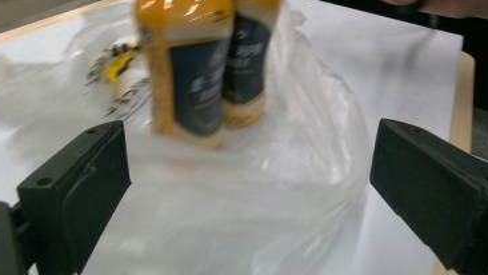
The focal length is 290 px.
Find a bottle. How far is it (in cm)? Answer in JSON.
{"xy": [184, 11], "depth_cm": 15.5}
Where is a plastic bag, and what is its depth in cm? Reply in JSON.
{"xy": [232, 211], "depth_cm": 21.4}
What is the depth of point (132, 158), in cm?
22.6
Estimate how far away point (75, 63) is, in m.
0.338
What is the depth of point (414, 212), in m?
0.082
